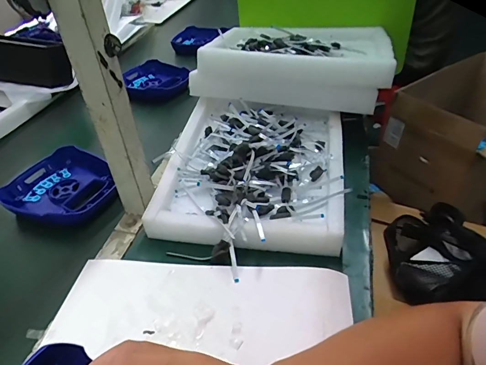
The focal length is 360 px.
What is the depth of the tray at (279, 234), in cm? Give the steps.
Edge pixels: (143, 214), (344, 214)
Actual span ≈ 33.9 cm
Apparent span = 344 − 143 = 201 px
Distance = focal length × actual span ÷ apparent span = 360 × 33.9 ÷ 201 = 60.7 cm
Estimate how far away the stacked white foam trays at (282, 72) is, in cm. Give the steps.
Edge pixels: (192, 71), (396, 69)
Actual span ≈ 42.3 cm
Apparent span = √((396 − 192)² + (71 − 69)²) = 204 px
Distance = focal length × actual span ÷ apparent span = 360 × 42.3 ÷ 204 = 74.6 cm
